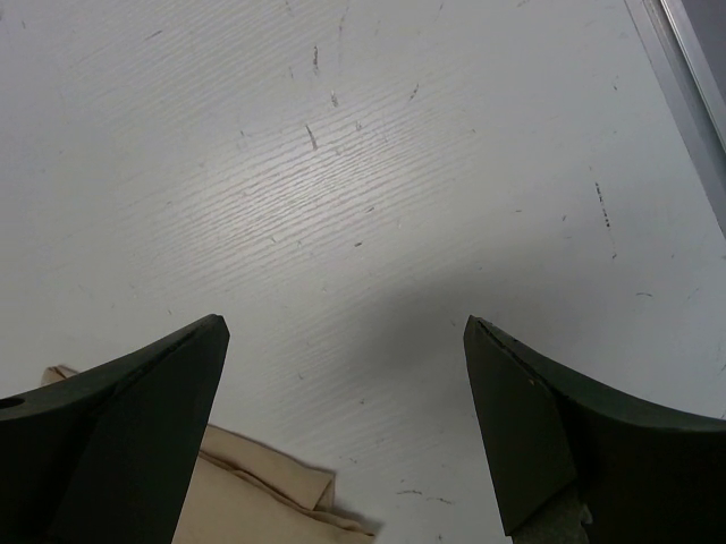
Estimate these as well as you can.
### depth of the spot at x=613, y=299
Tell me briefly.
Roughly 260 millimeters from the viewpoint.

### Which of these is closer to the viewer: the spot at x=543, y=152 or the spot at x=484, y=373? Answer in a sentence.
That would be the spot at x=484, y=373.

### What is the distance between the camera and the spot at x=43, y=224? Answer in a sentence.
I'd say 278 millimeters.

### Could you tell me how far apart the spot at x=543, y=152 and the spot at x=484, y=373 really are? Tell me briefly.
Roughly 173 millimeters.

### How far is the spot at x=686, y=309 from where the picture was taken? Tell me briefly.
258 millimeters from the camera.

### Camera distance of the spot at x=442, y=75? Tell me briefly.
Close to 251 millimeters.

